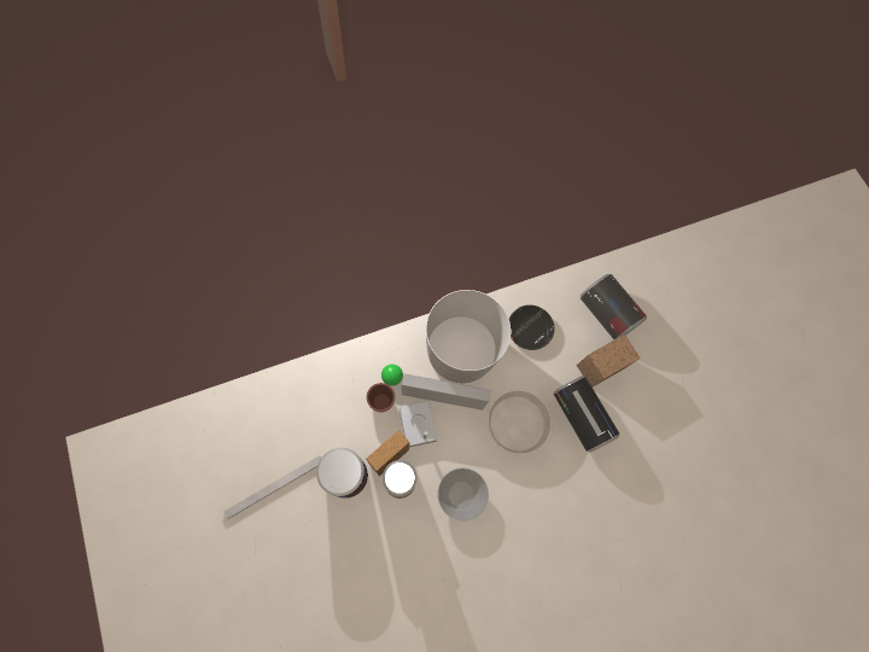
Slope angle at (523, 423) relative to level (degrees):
0°
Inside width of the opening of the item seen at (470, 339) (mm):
142 mm
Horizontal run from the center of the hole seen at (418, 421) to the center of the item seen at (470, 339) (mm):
162 mm
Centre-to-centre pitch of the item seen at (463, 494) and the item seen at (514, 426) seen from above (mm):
162 mm
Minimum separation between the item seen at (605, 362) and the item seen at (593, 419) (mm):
12 mm
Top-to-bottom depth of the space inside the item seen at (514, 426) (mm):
21 mm
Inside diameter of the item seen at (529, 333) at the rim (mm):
86 mm
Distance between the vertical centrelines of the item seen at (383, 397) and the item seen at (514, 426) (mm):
249 mm
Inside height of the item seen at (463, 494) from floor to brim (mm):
31 mm
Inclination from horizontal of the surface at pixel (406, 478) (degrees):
0°
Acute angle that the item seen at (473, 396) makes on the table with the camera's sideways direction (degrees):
10°
